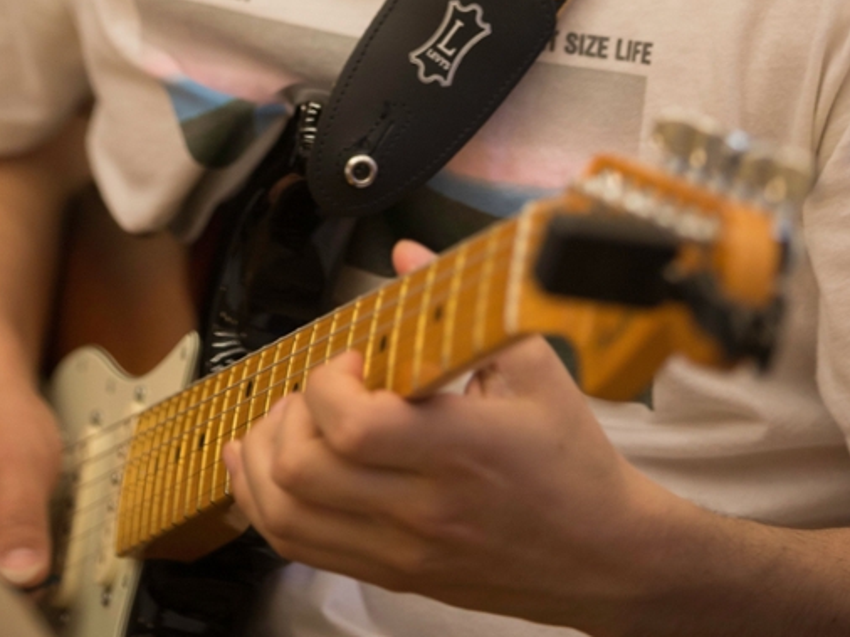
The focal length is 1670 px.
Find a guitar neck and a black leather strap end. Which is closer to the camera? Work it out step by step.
Guitar neck: pixel (466, 333), depth ≈ 60.5 cm
Black leather strap end: pixel (429, 71), depth ≈ 79.9 cm
Comparison: 60.5 < 79.9
Answer: guitar neck
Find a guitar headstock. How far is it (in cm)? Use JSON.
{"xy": [682, 239], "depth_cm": 54.2}
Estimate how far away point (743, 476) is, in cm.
81.0
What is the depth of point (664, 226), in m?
0.545
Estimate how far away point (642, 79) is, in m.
0.765
